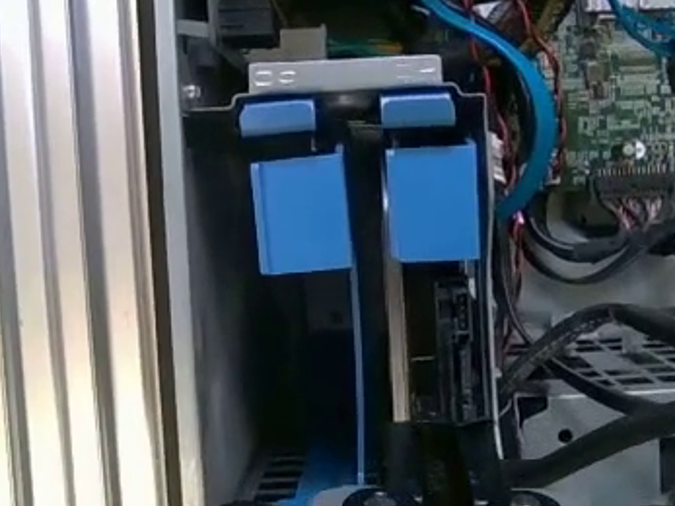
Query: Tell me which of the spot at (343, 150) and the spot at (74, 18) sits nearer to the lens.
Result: The spot at (343, 150)
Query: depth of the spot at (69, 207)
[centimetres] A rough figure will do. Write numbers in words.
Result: Thirty-four centimetres
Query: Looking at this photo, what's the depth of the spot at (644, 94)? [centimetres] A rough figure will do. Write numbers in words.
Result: Thirty centimetres
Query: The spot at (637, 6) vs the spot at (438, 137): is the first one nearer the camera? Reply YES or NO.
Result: NO
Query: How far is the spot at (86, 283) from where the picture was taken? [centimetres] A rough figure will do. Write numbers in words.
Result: Thirty-four centimetres
